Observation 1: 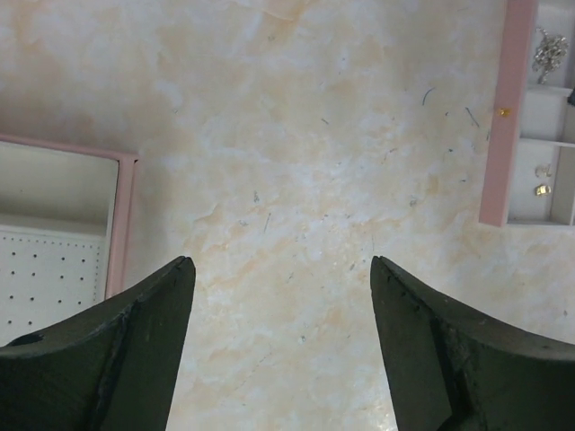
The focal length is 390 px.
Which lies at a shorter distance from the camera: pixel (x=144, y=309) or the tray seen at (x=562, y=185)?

Pixel (x=144, y=309).

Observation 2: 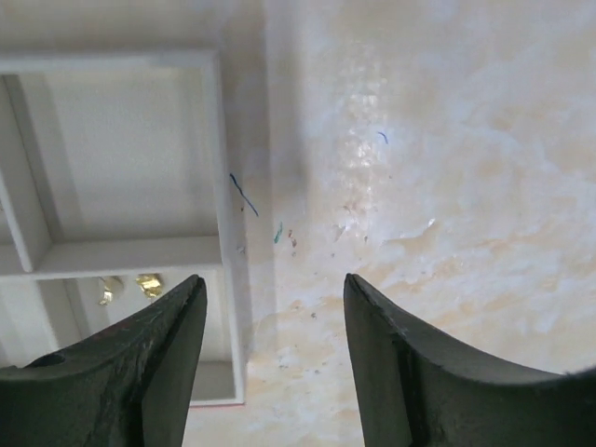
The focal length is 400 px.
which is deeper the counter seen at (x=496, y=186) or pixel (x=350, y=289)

The counter seen at (x=496, y=186).

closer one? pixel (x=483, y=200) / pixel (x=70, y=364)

Pixel (x=70, y=364).

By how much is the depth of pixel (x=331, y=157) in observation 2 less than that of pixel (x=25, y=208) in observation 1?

85 mm.

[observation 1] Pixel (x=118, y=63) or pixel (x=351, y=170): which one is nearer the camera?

Pixel (x=118, y=63).

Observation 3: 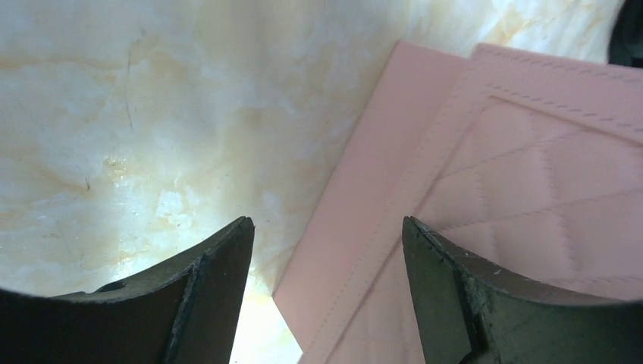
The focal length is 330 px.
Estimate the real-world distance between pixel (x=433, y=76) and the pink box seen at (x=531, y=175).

91 mm.

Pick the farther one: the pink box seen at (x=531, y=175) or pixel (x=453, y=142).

Pixel (x=453, y=142).

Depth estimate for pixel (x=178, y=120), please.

167 mm.

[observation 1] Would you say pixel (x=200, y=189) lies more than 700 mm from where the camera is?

No.

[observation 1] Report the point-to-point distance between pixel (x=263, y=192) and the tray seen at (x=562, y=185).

315 mm.

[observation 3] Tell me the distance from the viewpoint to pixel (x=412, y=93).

199 mm.

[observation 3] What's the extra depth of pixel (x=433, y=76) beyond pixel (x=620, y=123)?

87 mm.

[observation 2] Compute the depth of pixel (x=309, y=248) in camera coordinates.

197 mm.

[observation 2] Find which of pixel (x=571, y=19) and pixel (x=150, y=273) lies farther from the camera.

Pixel (x=150, y=273).

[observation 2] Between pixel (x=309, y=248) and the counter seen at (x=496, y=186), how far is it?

92 mm.

